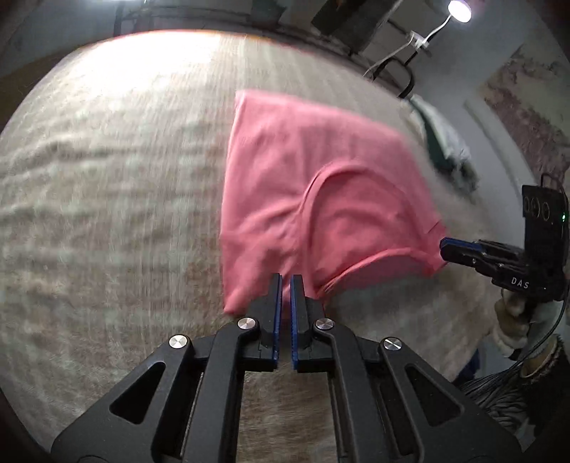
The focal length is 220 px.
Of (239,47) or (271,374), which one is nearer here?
(271,374)

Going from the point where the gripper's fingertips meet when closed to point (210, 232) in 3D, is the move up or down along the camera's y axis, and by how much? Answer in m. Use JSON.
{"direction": "up", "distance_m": 0.031}

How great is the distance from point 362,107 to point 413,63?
5.215 ft

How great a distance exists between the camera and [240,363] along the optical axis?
6.3cm

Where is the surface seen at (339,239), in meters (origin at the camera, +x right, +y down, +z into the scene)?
(0.041, 0.010, 0.163)

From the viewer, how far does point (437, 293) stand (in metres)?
0.21

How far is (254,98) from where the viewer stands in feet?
0.65

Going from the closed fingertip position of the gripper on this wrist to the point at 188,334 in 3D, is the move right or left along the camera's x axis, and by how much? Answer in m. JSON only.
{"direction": "left", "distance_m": 0.057}

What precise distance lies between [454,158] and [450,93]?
3.831 feet

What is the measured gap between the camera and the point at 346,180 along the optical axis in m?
0.19

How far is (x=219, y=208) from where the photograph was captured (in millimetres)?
150

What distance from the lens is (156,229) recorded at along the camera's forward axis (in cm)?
12.8

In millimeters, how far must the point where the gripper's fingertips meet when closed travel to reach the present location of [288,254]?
21

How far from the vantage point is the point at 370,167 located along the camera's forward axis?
0.20 metres

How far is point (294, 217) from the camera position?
0.16 metres

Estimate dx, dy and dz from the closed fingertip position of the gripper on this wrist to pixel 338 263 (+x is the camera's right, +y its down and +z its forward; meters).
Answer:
(0.039, -0.008, 0.025)

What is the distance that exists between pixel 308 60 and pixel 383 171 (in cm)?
31.1

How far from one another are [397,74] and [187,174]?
1.48m

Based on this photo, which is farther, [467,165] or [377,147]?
[467,165]

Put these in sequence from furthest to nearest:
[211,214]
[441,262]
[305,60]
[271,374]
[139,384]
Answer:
[305,60] → [441,262] → [211,214] → [271,374] → [139,384]

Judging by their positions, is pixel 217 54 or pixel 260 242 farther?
pixel 217 54

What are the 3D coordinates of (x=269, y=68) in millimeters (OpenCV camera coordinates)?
(-25, -236, 267)

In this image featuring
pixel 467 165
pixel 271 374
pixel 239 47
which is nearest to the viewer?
pixel 271 374

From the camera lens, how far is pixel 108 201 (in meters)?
0.12

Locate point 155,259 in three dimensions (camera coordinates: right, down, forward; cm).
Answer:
(-8.2, 2.1, 12.0)

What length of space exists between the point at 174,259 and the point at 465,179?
2.095 ft

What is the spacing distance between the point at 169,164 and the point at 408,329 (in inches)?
10.20
